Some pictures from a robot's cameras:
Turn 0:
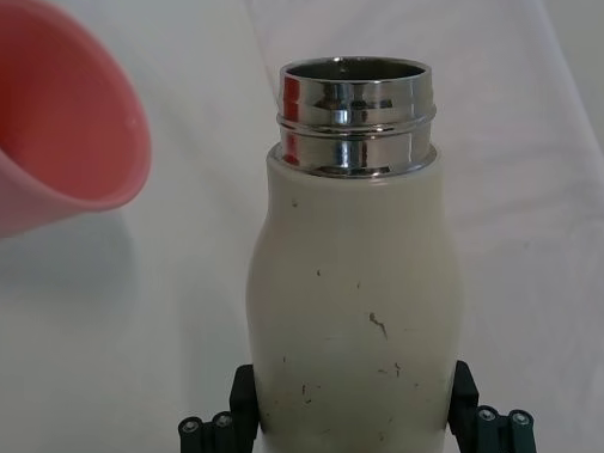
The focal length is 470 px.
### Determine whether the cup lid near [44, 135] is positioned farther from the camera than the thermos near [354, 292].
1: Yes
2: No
1

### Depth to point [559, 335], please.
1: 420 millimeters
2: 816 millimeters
1

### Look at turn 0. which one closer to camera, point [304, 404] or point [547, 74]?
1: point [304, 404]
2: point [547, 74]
1

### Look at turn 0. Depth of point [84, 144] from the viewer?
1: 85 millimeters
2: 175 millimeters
2

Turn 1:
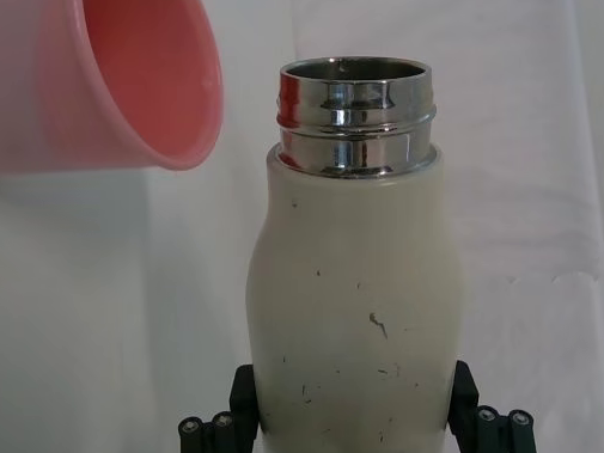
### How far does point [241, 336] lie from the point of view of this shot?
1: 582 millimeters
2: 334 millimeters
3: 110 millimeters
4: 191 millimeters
2

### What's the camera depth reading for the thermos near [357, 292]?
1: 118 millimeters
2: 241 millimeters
1

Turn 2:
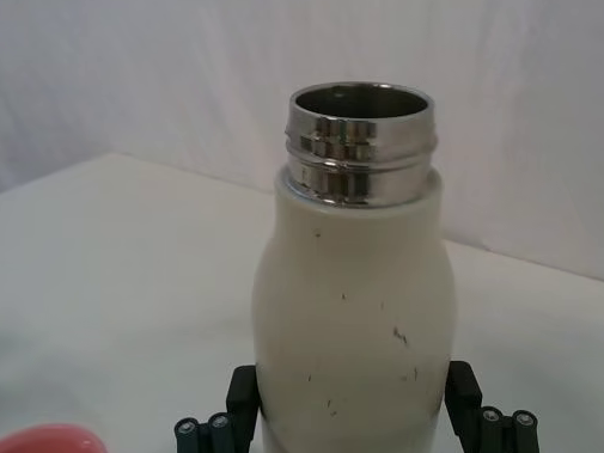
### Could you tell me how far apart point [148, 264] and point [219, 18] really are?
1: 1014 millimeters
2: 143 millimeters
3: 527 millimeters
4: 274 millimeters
4

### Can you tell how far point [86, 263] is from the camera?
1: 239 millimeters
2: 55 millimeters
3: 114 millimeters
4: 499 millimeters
4

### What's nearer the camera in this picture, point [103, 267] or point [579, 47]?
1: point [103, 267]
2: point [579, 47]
2

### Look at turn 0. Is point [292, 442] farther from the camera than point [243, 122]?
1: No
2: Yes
1

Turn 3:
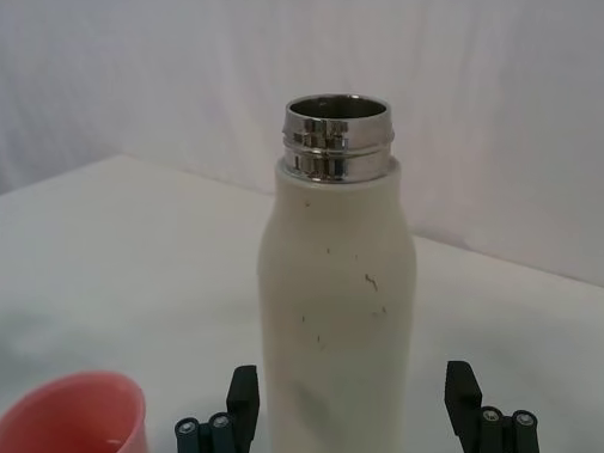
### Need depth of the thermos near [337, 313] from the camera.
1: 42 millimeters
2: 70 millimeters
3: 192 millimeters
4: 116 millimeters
3

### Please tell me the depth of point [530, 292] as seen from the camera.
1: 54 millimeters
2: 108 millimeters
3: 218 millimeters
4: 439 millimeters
4

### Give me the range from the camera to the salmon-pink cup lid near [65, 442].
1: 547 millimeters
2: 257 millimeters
2

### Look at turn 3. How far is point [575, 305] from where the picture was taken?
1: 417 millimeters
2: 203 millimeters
1

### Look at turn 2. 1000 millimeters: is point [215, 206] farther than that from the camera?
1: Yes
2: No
2

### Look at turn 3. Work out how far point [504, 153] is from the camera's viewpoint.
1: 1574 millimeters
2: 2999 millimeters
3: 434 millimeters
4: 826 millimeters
3

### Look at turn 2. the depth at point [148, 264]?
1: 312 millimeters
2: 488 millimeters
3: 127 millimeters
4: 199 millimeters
2

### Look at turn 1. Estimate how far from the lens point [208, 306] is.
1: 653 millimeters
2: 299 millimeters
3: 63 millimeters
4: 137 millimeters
2

